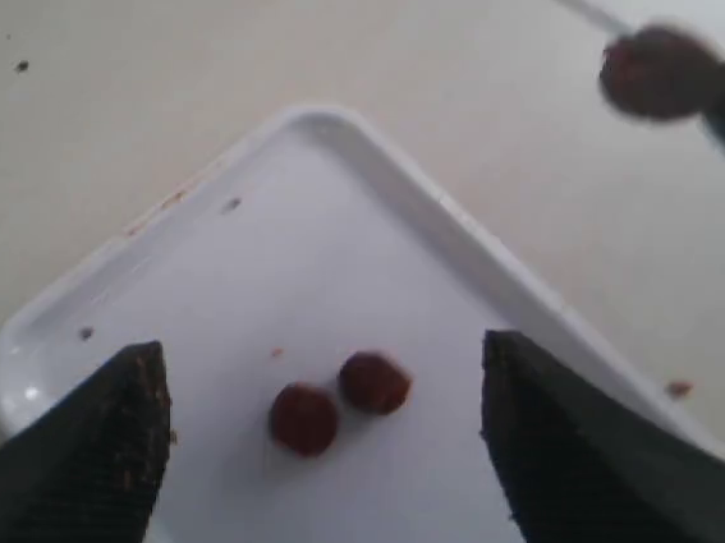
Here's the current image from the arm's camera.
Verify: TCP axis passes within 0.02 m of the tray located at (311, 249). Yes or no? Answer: No.
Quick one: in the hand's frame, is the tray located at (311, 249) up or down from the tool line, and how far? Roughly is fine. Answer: 0.04 m down.
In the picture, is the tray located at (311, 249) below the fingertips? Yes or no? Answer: No.
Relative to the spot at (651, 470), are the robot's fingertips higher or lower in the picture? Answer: Higher.
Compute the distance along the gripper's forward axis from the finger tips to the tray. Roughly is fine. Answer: Approximately 0.15 m.
